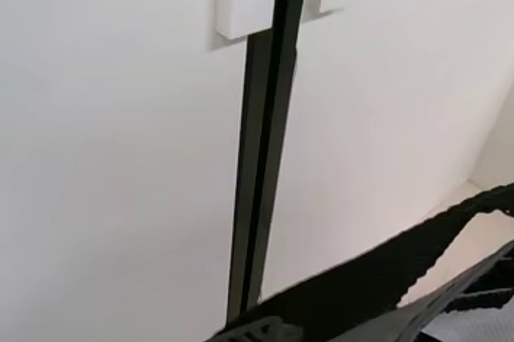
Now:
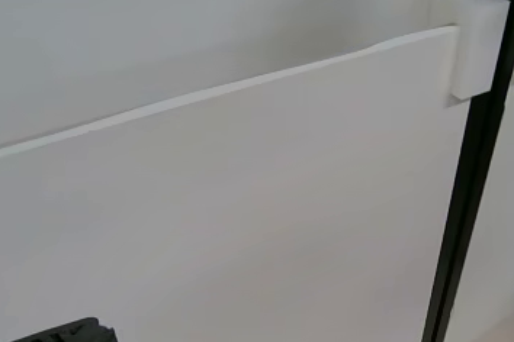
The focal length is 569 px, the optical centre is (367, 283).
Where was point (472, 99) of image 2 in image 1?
[249, 39]
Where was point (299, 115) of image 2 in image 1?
out of view
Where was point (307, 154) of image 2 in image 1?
out of view
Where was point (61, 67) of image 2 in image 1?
out of view
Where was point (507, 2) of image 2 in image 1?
out of view
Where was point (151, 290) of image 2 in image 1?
out of view
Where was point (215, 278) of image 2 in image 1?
out of view
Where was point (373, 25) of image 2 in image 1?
out of view
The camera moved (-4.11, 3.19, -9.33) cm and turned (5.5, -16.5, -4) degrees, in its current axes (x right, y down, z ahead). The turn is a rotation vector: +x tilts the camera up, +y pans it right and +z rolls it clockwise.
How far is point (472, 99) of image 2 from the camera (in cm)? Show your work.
Same point in image 1: (249, 39)
Lens distortion: small
With the camera's turn undone = (249, 39) rotated by (-5.5, 16.5, 4) degrees = (430, 103)
Disparity in x = 430 - 472 = -42 px
Pixels from centre = 430 - 367 = 63 px
Depth = (focal length * move right - pixels from centre * move ahead) / disparity = (569 * (-4.11) - 63 * (-9.33)) / (-42) = (-2338.59 - (-587.79)) / (-42) = -1750.8 / (-42) = 41.7 cm
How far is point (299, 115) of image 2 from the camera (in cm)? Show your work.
Same point in image 1: out of view, so can't triangulate
Depth ≈ 31.7 cm
